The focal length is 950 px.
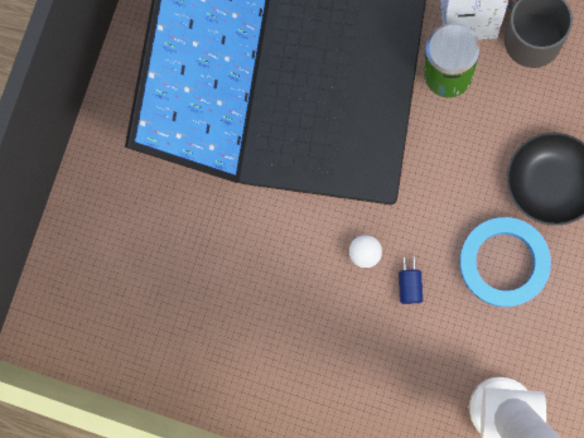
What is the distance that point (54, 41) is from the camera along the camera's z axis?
1201mm

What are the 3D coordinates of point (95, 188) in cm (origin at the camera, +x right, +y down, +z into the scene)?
(-27.2, -4.2, 132.4)

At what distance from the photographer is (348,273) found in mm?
1267

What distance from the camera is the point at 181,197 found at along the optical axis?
1.308 meters

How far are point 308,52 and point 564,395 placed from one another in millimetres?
566

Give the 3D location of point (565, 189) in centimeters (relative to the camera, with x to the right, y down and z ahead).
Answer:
(36.1, -3.8, 124.3)

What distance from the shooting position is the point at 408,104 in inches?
50.20

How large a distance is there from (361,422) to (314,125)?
397 millimetres

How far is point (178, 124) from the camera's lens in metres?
1.197

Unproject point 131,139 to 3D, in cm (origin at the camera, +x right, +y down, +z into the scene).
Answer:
(-19.1, -9.5, 114.1)

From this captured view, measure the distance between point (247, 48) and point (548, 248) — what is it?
47.8 cm

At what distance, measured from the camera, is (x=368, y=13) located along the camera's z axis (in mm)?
1298

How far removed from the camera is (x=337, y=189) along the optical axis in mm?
1271

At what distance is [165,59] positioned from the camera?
1.175 m

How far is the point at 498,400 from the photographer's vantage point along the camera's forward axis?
1059 millimetres
